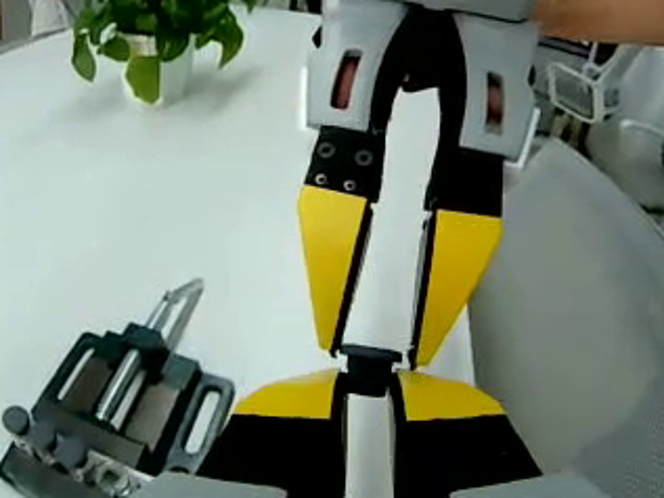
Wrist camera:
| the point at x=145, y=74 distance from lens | 25.4 inches |
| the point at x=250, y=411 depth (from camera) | 3.7 inches |
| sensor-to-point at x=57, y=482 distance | 7.6 inches |
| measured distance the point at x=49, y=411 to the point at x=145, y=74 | 23.0 inches |
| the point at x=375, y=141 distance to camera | 5.5 inches |
